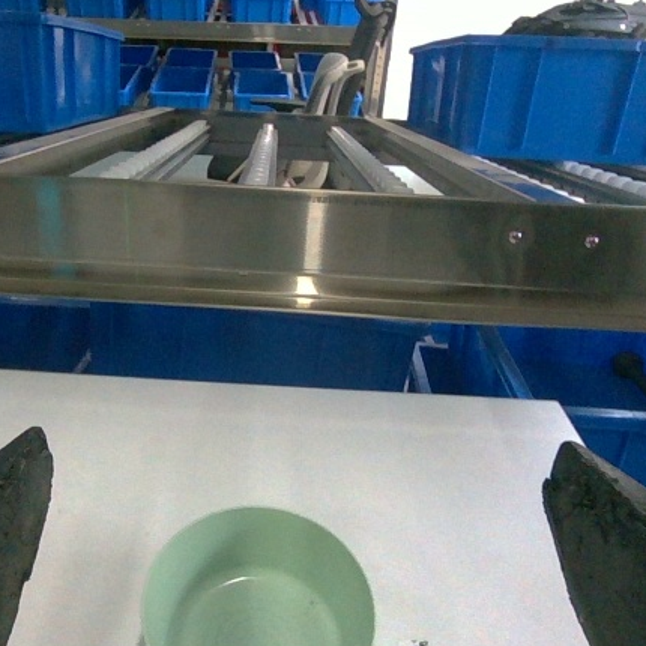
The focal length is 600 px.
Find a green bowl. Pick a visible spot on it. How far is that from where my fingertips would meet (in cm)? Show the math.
Where the fingertips would meet: pixel (300, 450), depth: about 10.1 cm
Green bowl: pixel (257, 588), depth: about 36.6 cm
Forward = object depth - fingertip depth = 36.6 - 10.1 = 26.5 cm
Right of the fingertips: about -0.3 cm
Down from the fingertips: about 14.4 cm
Straight-line distance = sqrt(forward^2 + right^2 + down^2) = sqrt(26.5^2 + (-0.3)^2 + 14.4^2) = 30.2 cm
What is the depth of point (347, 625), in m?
0.332
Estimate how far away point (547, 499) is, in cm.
10.0
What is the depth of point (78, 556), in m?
0.381
